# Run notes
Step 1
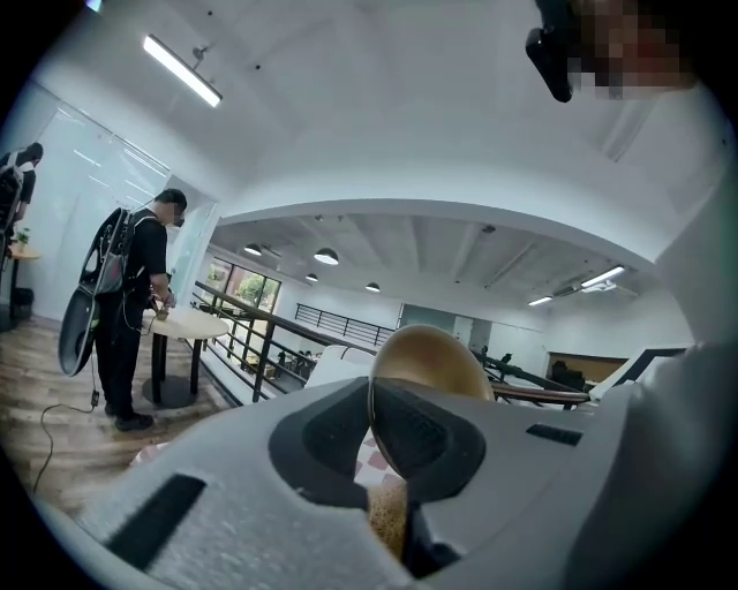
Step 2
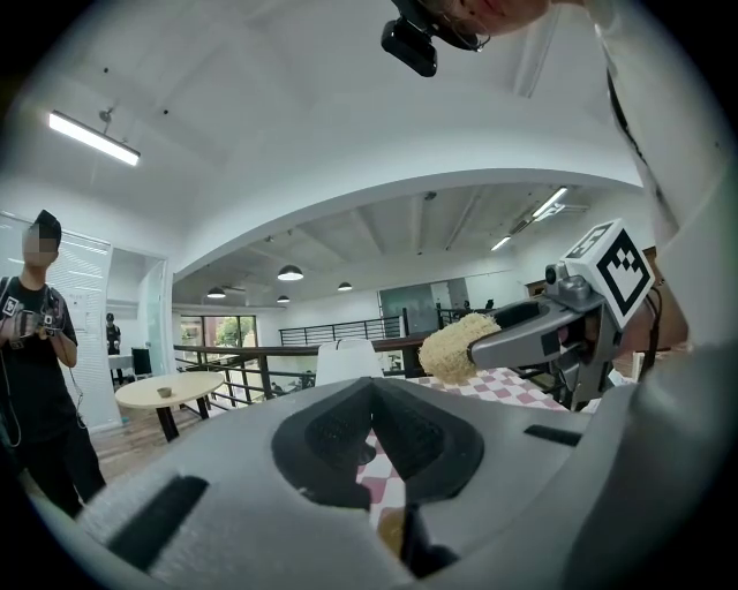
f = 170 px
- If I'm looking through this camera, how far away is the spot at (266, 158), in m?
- 1.62 meters
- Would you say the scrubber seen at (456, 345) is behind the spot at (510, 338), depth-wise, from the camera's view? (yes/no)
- yes
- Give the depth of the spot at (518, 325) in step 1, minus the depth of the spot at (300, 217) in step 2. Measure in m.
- 4.23 meters
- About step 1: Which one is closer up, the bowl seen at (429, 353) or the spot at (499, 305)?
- the bowl seen at (429, 353)
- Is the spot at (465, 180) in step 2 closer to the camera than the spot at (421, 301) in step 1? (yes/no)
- yes
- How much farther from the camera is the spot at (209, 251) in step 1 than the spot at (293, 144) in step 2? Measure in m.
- 2.65 meters
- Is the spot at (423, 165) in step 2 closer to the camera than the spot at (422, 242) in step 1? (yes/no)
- yes
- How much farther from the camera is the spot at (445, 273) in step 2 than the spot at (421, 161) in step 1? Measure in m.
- 5.13 meters
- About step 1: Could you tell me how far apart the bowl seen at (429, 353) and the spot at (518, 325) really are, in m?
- 8.29 meters
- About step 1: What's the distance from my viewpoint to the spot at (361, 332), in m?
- 7.25 meters
